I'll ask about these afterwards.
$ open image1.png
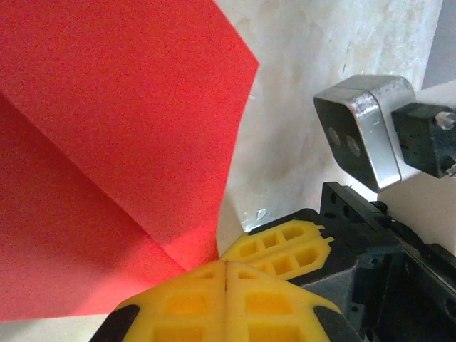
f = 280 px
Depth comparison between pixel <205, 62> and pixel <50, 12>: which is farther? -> Pixel <205, 62>
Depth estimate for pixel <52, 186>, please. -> Around 7.5 centimetres
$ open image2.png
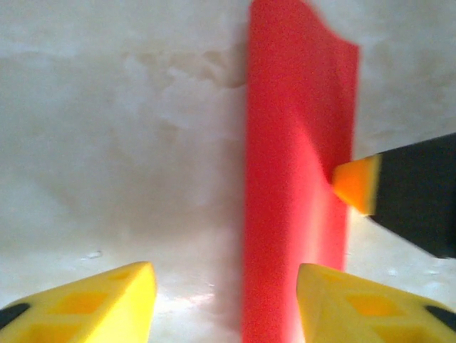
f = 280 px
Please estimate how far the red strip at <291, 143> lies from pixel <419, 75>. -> Around 12.8 centimetres
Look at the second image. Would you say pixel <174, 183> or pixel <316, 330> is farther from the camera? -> Pixel <174, 183>
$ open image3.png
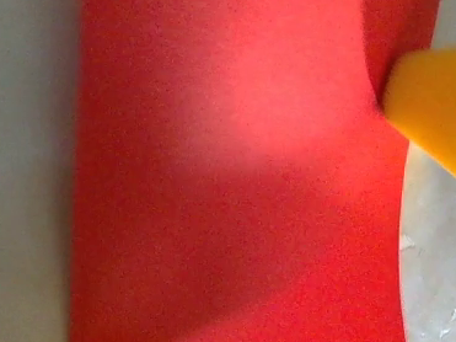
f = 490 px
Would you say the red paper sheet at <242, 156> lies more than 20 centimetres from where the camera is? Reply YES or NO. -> NO
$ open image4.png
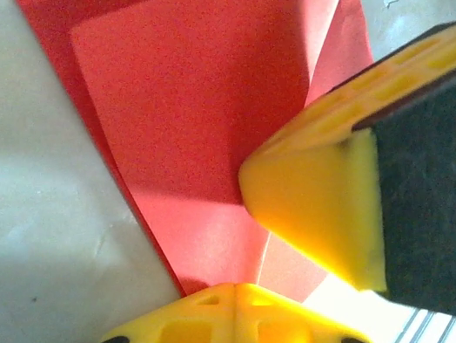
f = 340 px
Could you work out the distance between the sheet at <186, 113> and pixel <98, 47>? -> Around 2.3 centimetres
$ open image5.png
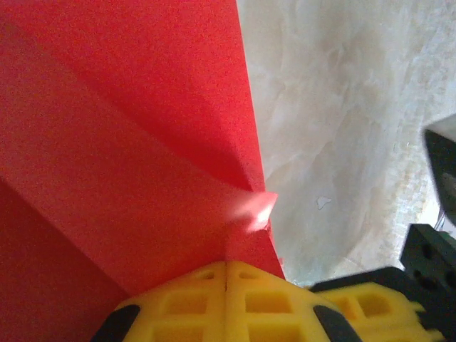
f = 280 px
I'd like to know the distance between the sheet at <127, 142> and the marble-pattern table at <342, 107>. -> Around 11.3 centimetres
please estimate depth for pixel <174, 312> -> Around 7.2 centimetres
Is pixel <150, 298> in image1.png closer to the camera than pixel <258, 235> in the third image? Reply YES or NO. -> YES
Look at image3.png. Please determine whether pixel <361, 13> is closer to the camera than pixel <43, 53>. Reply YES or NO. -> NO
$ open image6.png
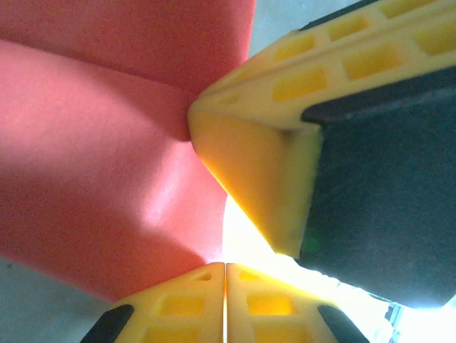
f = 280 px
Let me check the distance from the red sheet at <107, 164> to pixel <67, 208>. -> Around 1.2 centimetres
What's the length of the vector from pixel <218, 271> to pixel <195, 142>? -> Around 3.8 centimetres
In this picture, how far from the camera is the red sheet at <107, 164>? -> Around 6.1 centimetres
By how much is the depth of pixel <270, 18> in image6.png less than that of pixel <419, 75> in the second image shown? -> 12.0 centimetres
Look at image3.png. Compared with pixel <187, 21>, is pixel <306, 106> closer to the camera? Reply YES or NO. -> NO
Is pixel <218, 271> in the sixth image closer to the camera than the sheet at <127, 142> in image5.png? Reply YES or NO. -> NO
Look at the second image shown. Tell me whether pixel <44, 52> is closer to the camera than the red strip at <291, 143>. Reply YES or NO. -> YES
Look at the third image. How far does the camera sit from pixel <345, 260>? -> Around 11.6 centimetres
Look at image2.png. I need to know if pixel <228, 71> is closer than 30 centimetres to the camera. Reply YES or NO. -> YES
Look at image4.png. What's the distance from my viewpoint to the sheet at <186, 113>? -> Around 8.0 centimetres
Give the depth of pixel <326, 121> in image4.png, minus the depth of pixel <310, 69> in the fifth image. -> -3.5 centimetres
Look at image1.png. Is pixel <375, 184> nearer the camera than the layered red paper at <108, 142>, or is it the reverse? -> The layered red paper at <108, 142>
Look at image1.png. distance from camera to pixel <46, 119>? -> Around 7.0 centimetres
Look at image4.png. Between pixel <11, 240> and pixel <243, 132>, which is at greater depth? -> Pixel <243, 132>
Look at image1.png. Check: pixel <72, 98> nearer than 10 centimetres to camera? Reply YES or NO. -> YES
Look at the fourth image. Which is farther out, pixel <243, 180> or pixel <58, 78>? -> Pixel <243, 180>
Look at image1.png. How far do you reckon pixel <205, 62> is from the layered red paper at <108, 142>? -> Around 4.7 centimetres
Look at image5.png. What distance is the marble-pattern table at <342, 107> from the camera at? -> Around 13.7 centimetres
